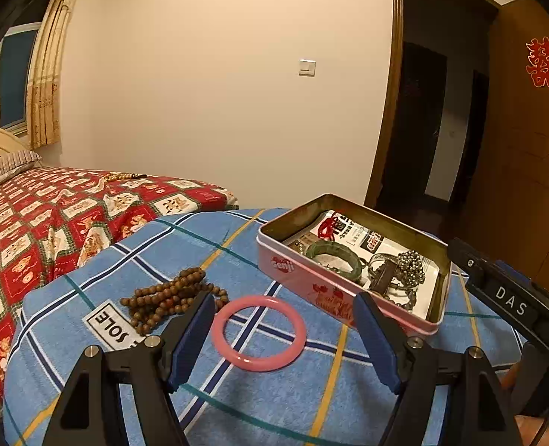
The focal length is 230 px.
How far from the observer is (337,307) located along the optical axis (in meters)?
0.189

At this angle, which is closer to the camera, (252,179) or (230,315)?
(230,315)

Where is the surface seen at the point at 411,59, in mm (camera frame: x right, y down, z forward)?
(1597, -1997, 1861)

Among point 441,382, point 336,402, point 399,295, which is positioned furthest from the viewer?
point 399,295

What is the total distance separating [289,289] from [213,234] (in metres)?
0.120

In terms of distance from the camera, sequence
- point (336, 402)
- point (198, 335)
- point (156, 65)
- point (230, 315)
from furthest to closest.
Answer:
point (156, 65)
point (230, 315)
point (336, 402)
point (198, 335)

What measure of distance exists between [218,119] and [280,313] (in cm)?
131.8

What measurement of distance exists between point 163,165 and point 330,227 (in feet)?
5.033

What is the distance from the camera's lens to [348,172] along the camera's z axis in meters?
1.223

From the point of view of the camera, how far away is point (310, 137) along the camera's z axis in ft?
3.908

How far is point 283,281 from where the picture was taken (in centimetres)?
22.8

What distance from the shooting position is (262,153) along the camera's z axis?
1.294 metres

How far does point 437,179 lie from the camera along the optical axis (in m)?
2.418

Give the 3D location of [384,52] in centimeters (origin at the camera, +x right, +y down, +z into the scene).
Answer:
(56.2, -91.6, 86.3)

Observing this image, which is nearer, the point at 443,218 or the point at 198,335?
the point at 198,335

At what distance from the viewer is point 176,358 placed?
0.210ft

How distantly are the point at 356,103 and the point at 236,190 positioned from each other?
887 mm

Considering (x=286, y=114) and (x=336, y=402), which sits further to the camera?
(x=286, y=114)

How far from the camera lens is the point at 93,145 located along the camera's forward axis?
5.095 ft

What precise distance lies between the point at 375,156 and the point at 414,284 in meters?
1.088

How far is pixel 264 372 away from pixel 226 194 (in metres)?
0.458

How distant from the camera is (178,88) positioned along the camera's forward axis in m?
1.211

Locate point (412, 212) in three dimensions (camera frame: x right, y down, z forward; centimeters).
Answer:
(152.3, -13.3, 223.2)
